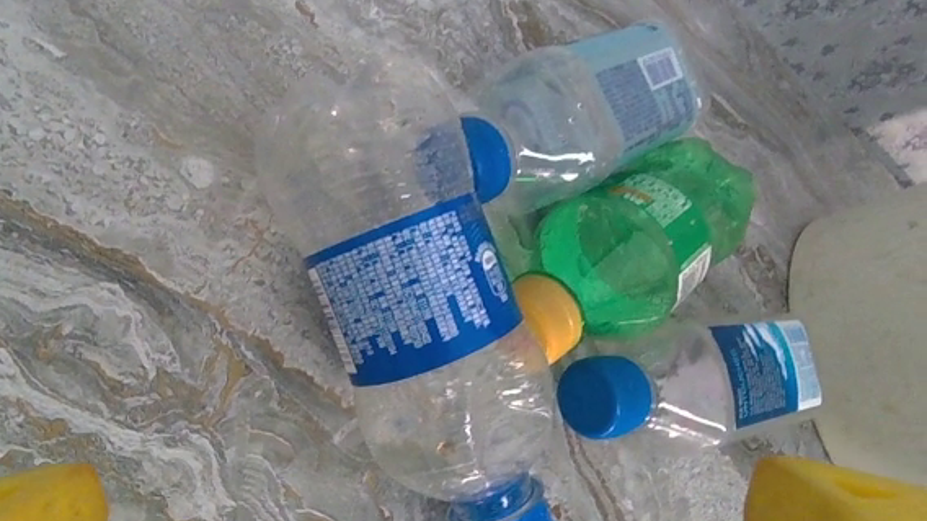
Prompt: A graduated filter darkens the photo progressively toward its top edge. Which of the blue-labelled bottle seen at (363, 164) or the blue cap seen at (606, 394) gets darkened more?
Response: the blue-labelled bottle

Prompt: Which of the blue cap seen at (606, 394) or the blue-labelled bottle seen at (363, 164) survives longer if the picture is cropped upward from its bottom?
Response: the blue-labelled bottle

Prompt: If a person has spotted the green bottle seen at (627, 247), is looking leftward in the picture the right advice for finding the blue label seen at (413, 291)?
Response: yes

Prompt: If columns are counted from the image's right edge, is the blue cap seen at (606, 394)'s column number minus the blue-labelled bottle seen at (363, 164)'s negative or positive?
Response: negative

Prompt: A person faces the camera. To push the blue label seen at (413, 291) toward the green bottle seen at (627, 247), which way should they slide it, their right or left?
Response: left

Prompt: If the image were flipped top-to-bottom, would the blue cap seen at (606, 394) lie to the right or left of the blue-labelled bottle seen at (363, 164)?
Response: right

